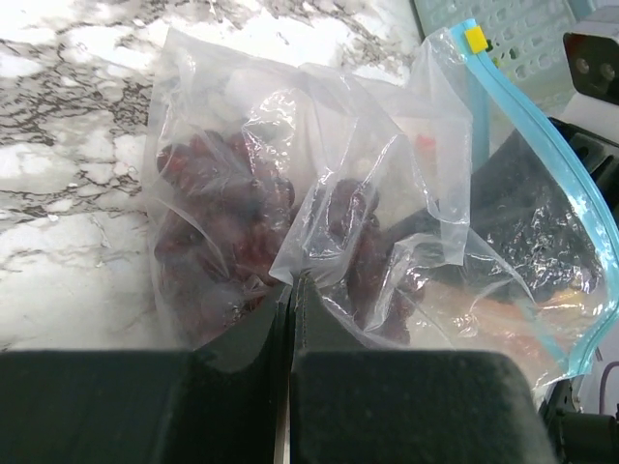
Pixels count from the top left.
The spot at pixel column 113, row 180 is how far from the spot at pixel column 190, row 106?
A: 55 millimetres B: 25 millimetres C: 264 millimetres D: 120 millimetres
A

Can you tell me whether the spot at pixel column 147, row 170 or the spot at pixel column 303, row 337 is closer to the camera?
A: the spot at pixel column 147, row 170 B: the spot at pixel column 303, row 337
B

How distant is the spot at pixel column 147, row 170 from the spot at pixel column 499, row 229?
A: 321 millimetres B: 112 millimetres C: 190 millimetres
C

